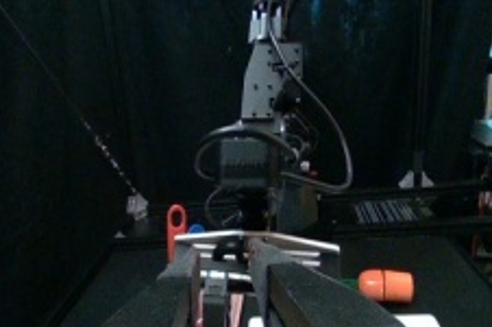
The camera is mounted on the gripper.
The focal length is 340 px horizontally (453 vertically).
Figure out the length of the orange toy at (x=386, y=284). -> 3.1 inches
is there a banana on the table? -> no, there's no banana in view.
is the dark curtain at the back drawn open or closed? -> closed
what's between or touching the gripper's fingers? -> something metallic and shiny
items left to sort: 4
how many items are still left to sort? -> there are 4 items left to sort.
